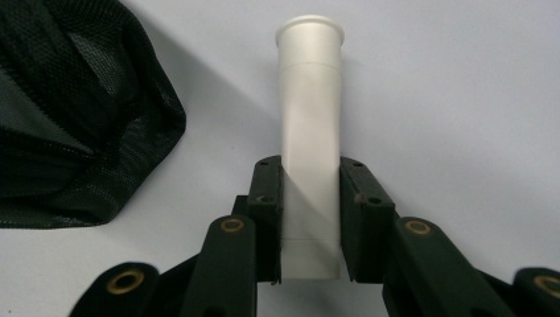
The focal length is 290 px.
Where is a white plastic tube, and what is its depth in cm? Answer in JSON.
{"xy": [309, 36], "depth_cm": 8.5}
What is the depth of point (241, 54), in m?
0.129
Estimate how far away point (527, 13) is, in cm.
13.1
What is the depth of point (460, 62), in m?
0.126
